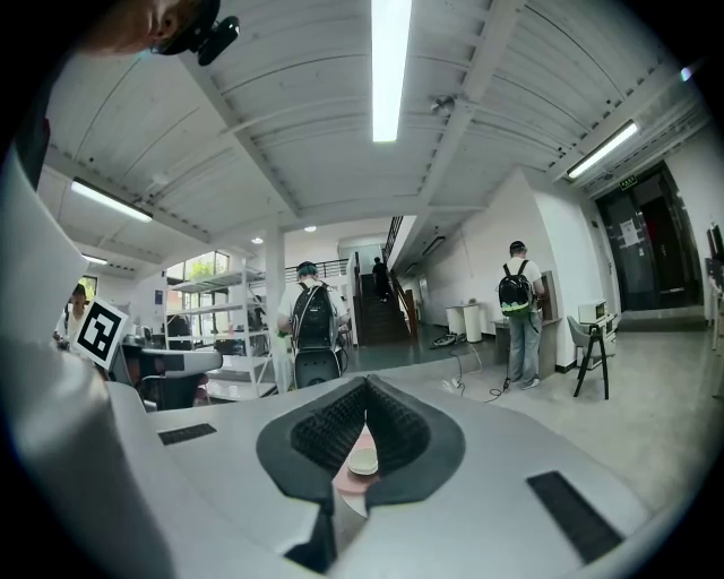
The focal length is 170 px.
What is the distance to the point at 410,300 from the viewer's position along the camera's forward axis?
4.711m

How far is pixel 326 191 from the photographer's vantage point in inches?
95.48

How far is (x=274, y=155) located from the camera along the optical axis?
1565 millimetres

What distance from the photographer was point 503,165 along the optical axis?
1852mm

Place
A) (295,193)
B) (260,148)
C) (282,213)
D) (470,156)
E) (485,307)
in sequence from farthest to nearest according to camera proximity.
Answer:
(485,307) → (282,213) → (295,193) → (470,156) → (260,148)

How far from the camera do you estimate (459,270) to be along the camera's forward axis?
4.211 metres

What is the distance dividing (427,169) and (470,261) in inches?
97.48

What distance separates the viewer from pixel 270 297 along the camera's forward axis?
99.37 inches

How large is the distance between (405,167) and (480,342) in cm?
342.0

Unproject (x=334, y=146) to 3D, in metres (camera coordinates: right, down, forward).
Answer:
(-0.366, -1.708, 1.625)

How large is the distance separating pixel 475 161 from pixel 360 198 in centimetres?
190.9

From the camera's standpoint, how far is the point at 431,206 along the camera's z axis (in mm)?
2712

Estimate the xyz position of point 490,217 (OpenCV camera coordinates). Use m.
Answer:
(2.396, -1.447, 2.719)

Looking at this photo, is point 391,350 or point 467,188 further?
point 391,350

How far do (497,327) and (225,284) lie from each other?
4.741m

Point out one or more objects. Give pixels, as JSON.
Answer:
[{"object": "white cup", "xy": [364, 463]}]

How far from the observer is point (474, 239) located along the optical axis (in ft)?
11.046
